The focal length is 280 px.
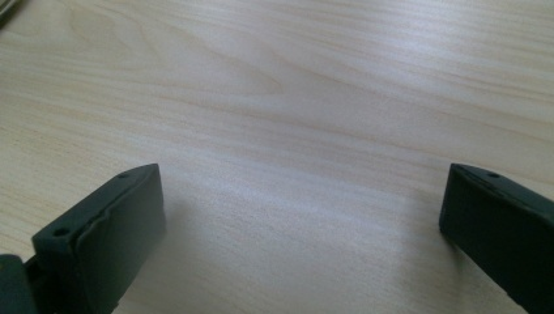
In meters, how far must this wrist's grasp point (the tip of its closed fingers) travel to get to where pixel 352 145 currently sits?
0.03

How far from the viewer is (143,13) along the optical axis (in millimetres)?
146

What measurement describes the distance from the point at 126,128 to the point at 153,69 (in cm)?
3.2

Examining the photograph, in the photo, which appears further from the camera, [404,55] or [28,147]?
[404,55]

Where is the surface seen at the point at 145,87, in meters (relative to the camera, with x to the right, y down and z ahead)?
(-0.057, -0.031, 0.125)

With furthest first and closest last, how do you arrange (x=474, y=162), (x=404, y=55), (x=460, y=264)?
(x=404, y=55)
(x=474, y=162)
(x=460, y=264)

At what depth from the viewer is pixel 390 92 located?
0.12 metres

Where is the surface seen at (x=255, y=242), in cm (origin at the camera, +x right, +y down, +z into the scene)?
(-0.7, 2.8, 9.5)

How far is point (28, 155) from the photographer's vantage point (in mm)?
109

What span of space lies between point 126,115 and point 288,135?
6.8 centimetres

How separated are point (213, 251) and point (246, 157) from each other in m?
0.04

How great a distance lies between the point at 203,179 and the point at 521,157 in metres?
0.12

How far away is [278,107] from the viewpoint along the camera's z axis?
120mm

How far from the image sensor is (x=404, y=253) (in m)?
0.10

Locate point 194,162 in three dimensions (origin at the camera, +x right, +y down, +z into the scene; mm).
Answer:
(-31, 2, 108)

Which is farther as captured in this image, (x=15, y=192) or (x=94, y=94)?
(x=94, y=94)

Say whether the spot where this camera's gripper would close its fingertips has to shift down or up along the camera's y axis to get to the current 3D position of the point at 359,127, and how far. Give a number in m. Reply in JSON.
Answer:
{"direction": "up", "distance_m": 0.021}

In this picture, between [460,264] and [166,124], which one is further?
[166,124]

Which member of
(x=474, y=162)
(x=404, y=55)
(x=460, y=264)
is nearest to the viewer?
(x=460, y=264)

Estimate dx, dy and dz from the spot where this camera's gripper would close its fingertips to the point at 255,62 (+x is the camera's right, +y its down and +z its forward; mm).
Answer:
(-18, -53, 19)

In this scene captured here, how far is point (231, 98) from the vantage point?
0.12m

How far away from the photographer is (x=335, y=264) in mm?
93

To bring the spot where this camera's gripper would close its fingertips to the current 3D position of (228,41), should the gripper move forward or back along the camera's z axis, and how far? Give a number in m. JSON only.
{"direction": "forward", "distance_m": 0.025}

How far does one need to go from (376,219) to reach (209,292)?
0.06 metres

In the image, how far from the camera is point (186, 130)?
0.12 metres

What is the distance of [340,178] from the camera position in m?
0.11

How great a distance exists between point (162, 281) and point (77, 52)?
115mm
